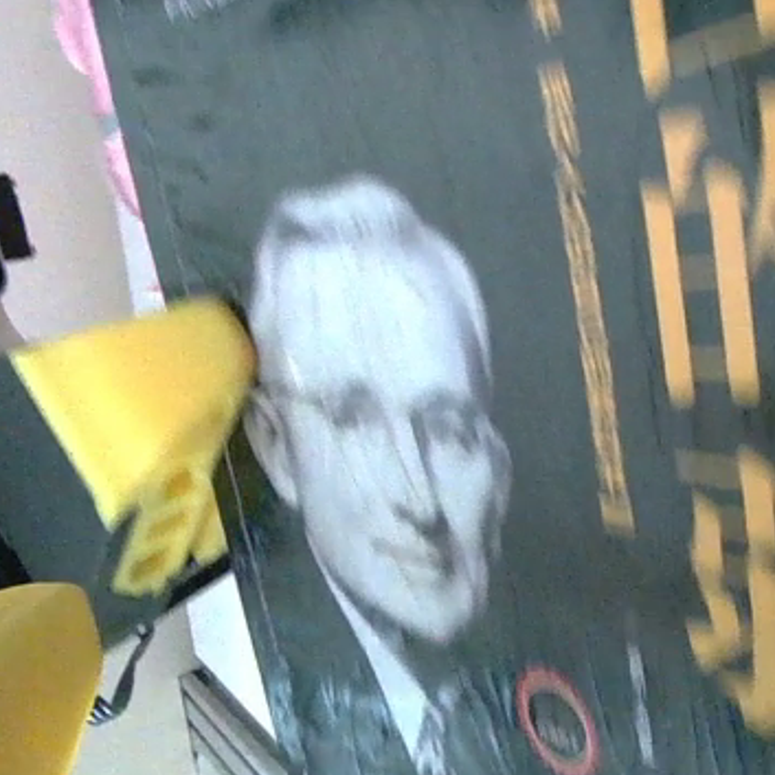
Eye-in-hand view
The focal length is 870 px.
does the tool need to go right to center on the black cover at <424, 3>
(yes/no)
no
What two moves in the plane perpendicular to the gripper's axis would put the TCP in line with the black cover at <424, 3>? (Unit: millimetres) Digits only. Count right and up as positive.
(-12, 60)
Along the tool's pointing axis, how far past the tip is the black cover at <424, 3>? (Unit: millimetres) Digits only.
41
